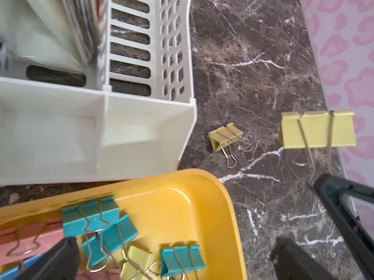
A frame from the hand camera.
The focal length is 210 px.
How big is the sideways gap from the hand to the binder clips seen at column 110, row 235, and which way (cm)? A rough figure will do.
It's 7 centimetres to the left.
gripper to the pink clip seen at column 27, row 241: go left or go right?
The answer is left.
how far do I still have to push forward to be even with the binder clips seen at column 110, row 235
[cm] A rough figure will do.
Roughly 8 centimetres.
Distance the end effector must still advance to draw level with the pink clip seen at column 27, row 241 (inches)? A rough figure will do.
Still 2 inches.
